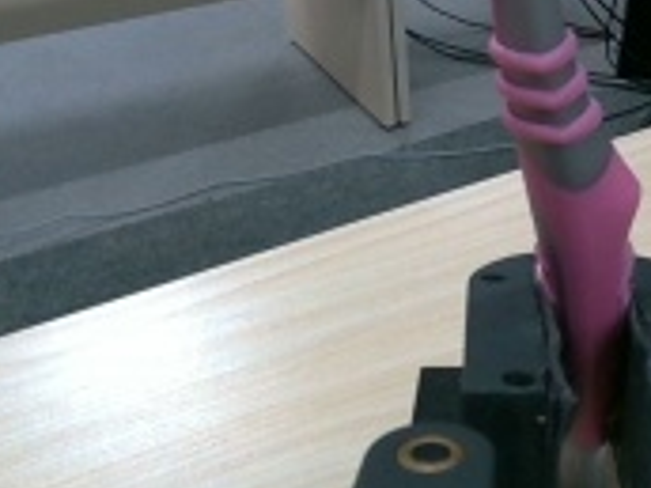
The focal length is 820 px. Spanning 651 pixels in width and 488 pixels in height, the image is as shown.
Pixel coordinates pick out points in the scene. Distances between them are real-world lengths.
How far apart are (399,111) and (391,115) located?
0.017 meters

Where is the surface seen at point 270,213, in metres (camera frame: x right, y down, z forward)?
(-0.091, -0.054, 1.535)

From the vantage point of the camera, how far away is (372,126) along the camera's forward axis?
1.749 meters

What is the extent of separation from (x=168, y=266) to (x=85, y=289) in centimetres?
12.8

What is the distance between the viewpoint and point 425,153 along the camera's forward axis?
1.643m

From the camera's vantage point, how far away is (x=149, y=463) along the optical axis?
0.822 feet

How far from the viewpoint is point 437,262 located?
12.23 inches

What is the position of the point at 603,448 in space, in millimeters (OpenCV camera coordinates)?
(30, 22, 85)

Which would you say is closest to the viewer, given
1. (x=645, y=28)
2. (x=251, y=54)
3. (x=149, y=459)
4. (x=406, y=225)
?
(x=149, y=459)

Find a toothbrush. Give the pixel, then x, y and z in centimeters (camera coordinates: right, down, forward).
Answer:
[554,92], at (1.9, -1.3, 6.8)

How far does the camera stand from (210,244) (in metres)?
1.479

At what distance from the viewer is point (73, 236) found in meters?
1.547

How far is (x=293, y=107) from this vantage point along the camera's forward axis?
1.859 meters

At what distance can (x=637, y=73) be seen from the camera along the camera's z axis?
141.8 centimetres

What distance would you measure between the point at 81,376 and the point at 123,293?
3.746 feet

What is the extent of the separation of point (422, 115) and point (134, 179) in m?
0.585

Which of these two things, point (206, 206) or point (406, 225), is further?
point (206, 206)

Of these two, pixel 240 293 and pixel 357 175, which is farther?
pixel 357 175
